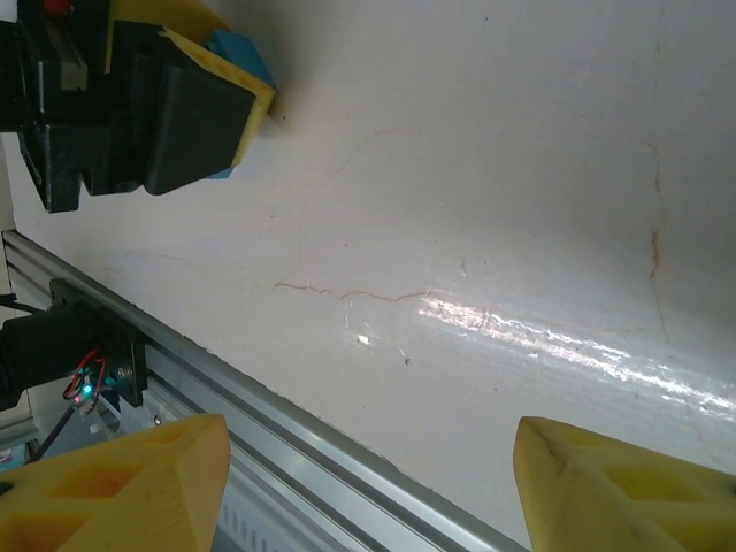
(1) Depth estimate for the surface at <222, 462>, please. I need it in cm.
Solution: 9.1
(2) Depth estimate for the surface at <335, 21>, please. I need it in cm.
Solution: 18.2
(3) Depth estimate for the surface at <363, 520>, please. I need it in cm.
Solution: 22.7
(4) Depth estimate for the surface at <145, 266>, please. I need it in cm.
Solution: 34.1
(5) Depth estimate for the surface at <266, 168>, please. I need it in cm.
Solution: 22.6
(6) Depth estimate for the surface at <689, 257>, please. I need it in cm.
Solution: 11.9
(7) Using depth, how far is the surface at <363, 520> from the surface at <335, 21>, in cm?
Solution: 23.2
